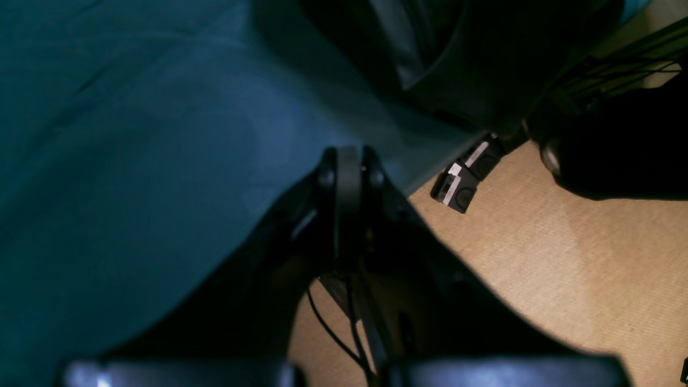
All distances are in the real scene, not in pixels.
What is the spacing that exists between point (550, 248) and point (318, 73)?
1126mm

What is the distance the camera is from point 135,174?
198 millimetres

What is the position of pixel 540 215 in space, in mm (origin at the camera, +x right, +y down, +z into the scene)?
(670, 68, 1021)

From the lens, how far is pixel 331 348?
965 mm

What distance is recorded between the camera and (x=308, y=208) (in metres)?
0.089

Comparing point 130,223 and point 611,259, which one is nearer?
point 130,223

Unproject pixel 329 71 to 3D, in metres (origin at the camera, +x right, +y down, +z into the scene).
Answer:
(-0.014, -0.089, 0.207)

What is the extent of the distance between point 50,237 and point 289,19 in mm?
222

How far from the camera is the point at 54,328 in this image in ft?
0.647

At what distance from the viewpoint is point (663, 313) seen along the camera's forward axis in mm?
1038

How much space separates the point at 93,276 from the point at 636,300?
1.506 meters

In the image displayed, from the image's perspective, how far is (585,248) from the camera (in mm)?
1026

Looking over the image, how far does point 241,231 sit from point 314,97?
0.352ft

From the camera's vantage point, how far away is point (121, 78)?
0.638 ft

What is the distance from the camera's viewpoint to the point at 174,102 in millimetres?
199

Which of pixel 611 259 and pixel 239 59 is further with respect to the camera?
pixel 611 259

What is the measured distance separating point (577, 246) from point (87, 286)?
1.291 m

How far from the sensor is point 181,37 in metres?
0.197

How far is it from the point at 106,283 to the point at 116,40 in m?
0.165

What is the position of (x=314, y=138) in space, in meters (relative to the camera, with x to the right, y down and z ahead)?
(-0.025, -0.041, 0.207)
